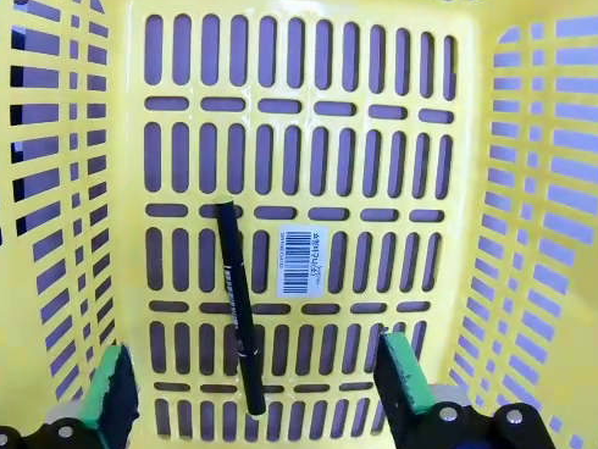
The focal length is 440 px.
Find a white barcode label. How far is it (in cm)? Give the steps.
Pixel: (298, 264)
Edge pixels: (279, 260), (325, 262)
Size in pixels = √((325 − 279)² + (262 − 260)²) = 46 px
Real size ≈ 2.5 cm
Depth = focal length × real size / size in pixels = 440 × 2.5 / 46 = 23.9 cm
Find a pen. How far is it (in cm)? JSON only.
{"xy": [238, 305], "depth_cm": 22.1}
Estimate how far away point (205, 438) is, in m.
0.258
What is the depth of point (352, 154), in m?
0.218
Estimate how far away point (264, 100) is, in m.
0.211
